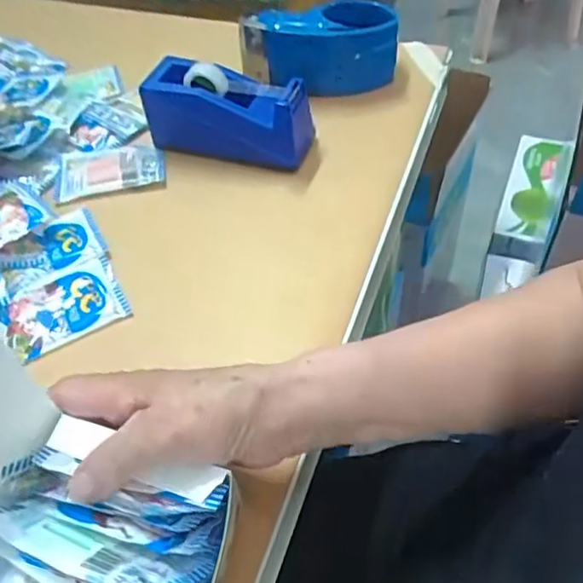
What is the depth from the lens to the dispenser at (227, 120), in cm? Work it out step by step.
Edges: (140, 97), (315, 129)
Real span across the view ≈ 16.4 cm
Span in pixels = √((315 - 140)² + (129 - 97)²) = 178 px
Focal length ≈ 590 px
Distance = focal length · real span / span in pixels = 590 · 16.4 / 178 = 54.4 cm
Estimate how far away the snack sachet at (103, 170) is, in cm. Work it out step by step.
Edges: (55, 182), (165, 161)
Real span across the view ≈ 10.6 cm
Span in pixels = √((165 - 55)² + (182 - 161)²) = 112 px
Distance = focal length · real span / span in pixels = 590 · 10.6 / 112 = 55.8 cm
